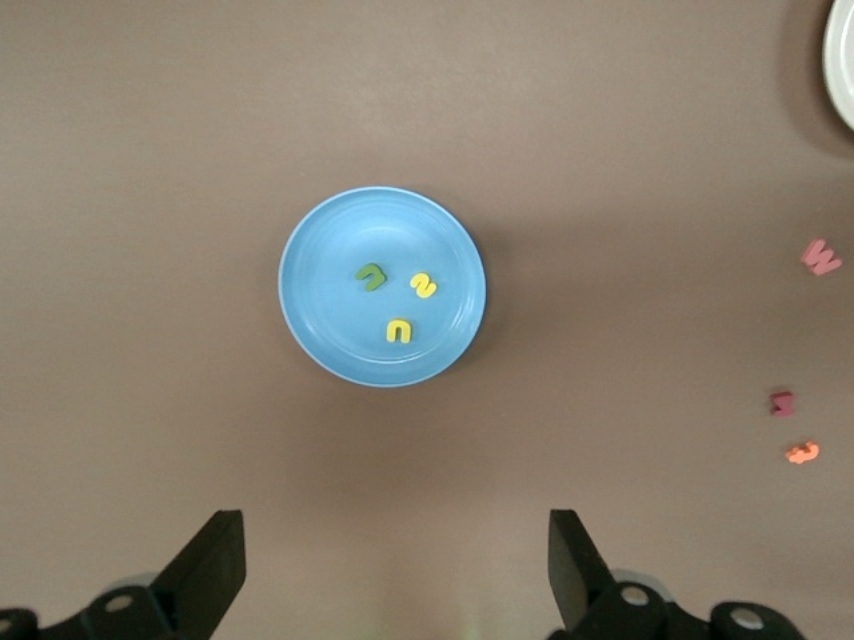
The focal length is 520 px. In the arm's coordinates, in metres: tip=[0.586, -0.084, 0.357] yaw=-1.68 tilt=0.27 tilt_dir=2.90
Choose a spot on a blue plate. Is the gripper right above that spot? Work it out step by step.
Blue plate: pixel (387, 227)
Going straight down, the gripper lands at: (433, 260)
Error right in the picture ~ -0.044 m
Error up in the picture ~ 0.032 m
Picture right, in the arm's axes = (cos(yaw), sin(yaw)) = (cos(-1.68), sin(-1.68)) = (-0.109, -0.994)
Picture up, in the arm's axes = (-sin(yaw), cos(yaw)) = (0.994, -0.109)
Move = error right * picture right + error up * picture up = -0.044 * (-0.109, -0.994) + 0.032 * (0.994, -0.109) = (0.037, 0.040) m
New position = tip + move = (0.586, -0.084) + (0.037, 0.040) = (0.623, -0.044) m
Distance to move = sqrt(0.037**2 + 0.040**2) = 0.054 m
Lined up (within 0.02 m)? 0.054 >= 0.02, so no
